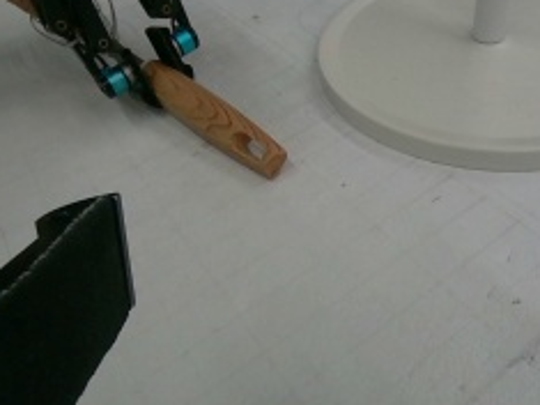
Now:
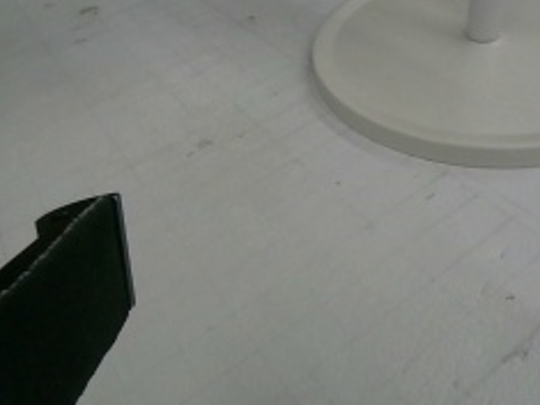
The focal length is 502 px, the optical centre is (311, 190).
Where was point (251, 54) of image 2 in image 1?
[255, 53]
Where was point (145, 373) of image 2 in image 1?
[151, 375]
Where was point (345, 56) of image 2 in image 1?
[350, 56]
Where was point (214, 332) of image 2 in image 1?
[220, 334]
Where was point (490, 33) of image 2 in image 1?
[496, 35]
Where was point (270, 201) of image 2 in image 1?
[274, 202]
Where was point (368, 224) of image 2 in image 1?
[374, 226]
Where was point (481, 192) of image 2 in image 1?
[487, 195]
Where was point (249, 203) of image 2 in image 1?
[254, 204]
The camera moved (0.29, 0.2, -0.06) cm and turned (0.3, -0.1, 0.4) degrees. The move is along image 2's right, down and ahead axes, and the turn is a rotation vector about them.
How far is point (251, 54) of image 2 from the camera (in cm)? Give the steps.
Same point in image 1: (255, 53)
Lens distortion: small
Without the rotation = (255, 53) rotated by (-0.3, 0.1, -0.4) degrees = (255, 56)
Shift in x = 255 - 251 = 4 px, too small to triangulate
Depth by eye ≈ 34.0 cm
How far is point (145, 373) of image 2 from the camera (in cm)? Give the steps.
Same point in image 1: (151, 375)
Lens distortion: small
Without the rotation = (151, 375) rotated by (-0.3, 0.1, -0.4) degrees = (153, 379)
Shift in x = 153 - 145 = 8 px, too small to triangulate
Depth by eye ≈ 18.5 cm
